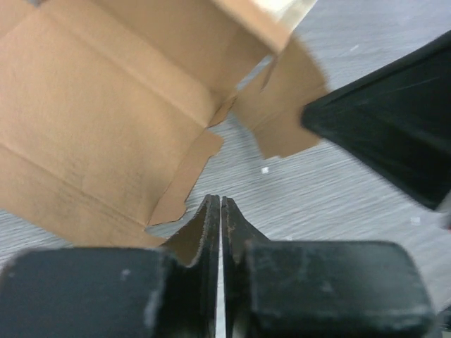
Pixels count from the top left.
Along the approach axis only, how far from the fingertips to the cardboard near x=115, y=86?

It's 3.4 inches.

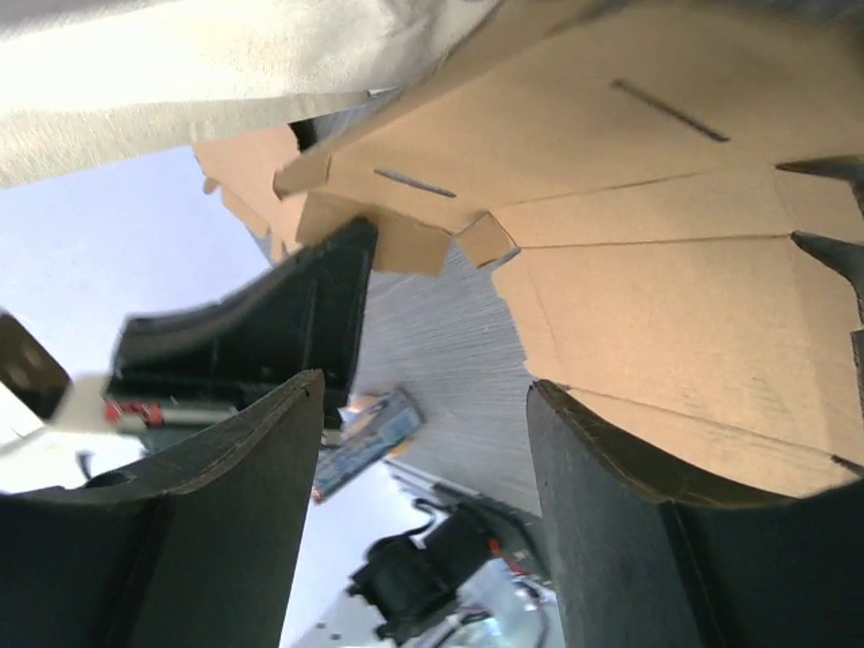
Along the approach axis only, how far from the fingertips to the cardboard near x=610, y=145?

It's 2.7 inches.

